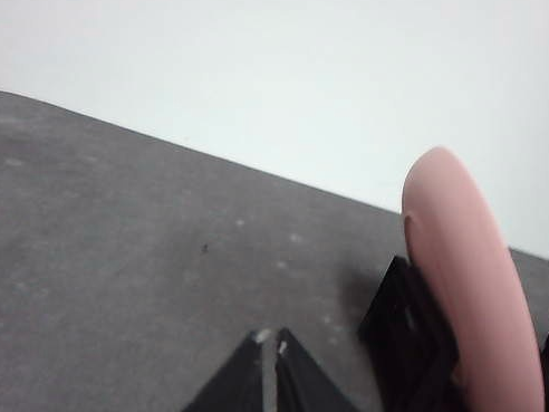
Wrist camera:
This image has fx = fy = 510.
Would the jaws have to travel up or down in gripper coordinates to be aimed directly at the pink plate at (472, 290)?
down
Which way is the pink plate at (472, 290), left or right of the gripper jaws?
right
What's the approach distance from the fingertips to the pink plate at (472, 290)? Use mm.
approximately 135 millimetres
